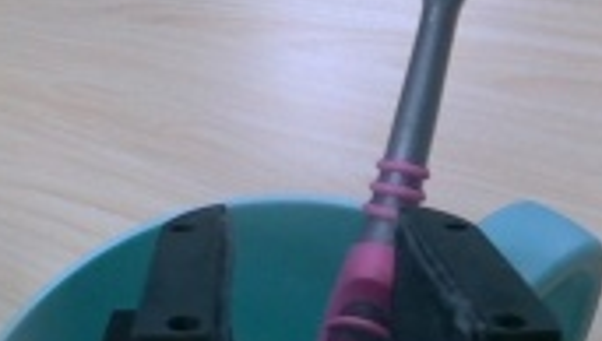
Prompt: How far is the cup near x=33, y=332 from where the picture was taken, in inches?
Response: 4.8 inches, roughly.

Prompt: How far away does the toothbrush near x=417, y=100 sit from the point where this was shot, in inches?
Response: Its depth is about 4.0 inches.

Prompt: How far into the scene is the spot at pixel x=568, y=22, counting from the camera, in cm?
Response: I'd estimate 33.1 centimeters.

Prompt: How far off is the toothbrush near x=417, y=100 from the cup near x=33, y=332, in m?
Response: Roughly 0.072 meters.

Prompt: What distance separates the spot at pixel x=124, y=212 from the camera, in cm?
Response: The depth is 28.6 centimeters.

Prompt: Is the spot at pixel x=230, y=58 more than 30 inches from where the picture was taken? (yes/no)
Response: no

